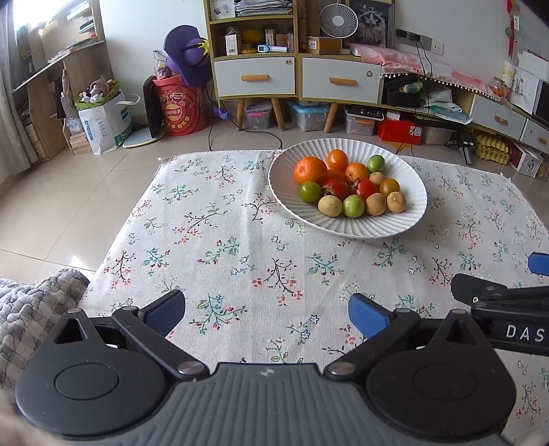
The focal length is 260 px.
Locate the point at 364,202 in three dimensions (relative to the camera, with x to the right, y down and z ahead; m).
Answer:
(0.114, -0.037, 0.282)

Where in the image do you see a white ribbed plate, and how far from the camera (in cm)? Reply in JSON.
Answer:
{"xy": [405, 220], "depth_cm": 25.8}

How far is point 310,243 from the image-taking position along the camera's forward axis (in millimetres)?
289

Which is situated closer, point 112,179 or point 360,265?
point 360,265

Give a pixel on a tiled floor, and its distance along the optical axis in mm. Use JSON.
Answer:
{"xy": [55, 192], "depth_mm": 1041}

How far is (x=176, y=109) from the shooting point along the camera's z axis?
3.700ft

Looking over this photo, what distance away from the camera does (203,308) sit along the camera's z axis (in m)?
0.240

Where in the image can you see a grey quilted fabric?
(31, 309)

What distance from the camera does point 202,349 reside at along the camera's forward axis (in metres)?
0.212

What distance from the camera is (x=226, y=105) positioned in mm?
1151

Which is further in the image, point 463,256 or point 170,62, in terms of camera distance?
point 170,62

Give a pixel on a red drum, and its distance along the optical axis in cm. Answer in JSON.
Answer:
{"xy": [184, 106], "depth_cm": 112.8}

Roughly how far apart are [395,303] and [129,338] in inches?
9.28

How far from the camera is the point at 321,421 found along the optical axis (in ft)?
0.137

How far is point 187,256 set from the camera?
0.287 metres

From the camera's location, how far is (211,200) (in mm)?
352

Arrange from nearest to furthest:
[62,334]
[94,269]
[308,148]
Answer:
[62,334], [308,148], [94,269]

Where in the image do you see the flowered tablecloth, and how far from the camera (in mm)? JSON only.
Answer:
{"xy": [220, 247], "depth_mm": 293}

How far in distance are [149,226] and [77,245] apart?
70.9cm

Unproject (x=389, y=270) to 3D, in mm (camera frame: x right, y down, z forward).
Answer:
(134, 39, 254)

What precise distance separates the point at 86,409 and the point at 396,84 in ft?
4.132

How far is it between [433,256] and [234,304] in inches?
9.32
